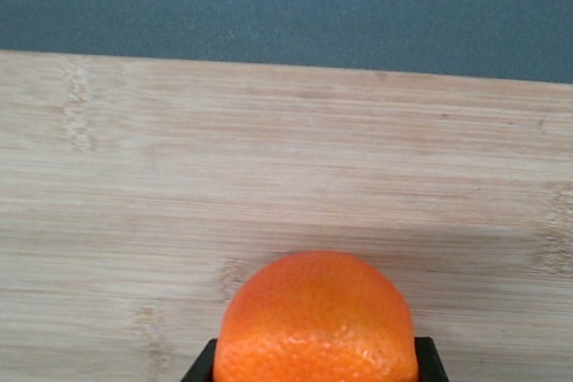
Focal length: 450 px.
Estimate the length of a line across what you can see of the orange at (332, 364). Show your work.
Actual span: about 5.9 cm
Endpoints: (214, 364), (417, 364)
Apparent span = 417 - 214 = 203 px
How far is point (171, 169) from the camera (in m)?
0.17
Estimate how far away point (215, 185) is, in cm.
16.8
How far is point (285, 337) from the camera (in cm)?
12.0
